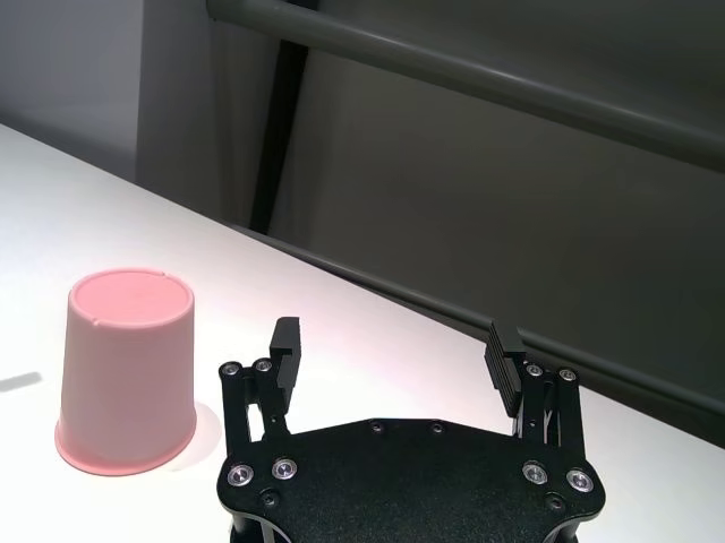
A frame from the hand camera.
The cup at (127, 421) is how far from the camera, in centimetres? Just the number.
20.4

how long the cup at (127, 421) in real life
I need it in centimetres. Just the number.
10.1

